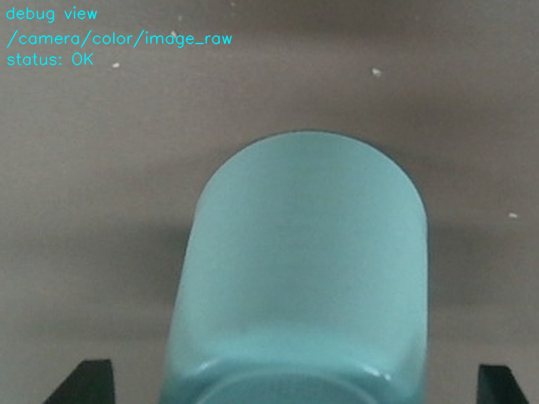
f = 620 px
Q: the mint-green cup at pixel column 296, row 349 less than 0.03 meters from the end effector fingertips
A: No
